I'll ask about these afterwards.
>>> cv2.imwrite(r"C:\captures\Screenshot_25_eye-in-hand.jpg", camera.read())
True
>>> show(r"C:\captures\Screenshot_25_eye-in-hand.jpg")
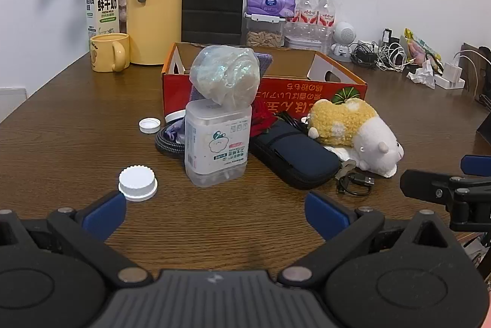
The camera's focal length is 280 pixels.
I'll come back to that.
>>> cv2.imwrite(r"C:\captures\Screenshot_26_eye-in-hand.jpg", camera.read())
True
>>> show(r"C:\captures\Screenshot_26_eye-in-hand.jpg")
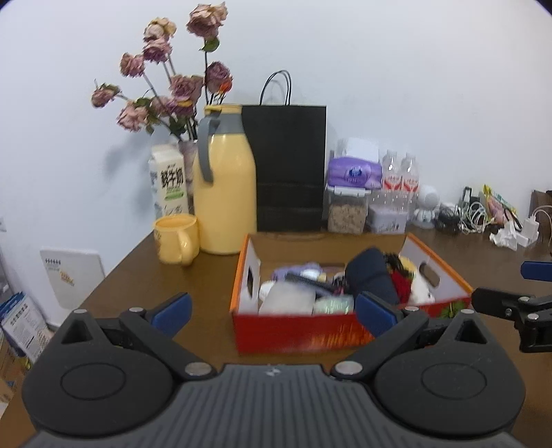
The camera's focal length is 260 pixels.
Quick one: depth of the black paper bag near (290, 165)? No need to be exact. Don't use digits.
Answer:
Sixty-three centimetres
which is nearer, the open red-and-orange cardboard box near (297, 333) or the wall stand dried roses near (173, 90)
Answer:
The open red-and-orange cardboard box
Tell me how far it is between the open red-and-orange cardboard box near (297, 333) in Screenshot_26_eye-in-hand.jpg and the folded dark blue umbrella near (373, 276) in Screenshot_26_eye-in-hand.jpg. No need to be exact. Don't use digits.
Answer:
Fourteen centimetres
